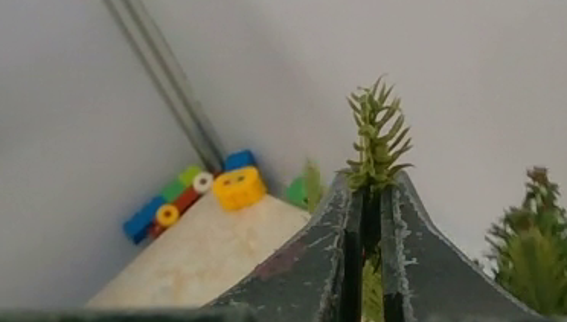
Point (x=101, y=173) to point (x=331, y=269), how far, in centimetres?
Roughly 83.6 centimetres.

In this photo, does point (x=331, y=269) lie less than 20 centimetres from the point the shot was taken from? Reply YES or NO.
YES.

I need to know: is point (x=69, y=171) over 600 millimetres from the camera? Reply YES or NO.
YES.

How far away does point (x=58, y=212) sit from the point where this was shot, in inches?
Roughly 34.2 inches.

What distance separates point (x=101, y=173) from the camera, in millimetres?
Roughly 894 millimetres.

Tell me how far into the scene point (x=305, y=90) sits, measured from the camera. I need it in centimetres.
Roughly 70.8 centimetres.

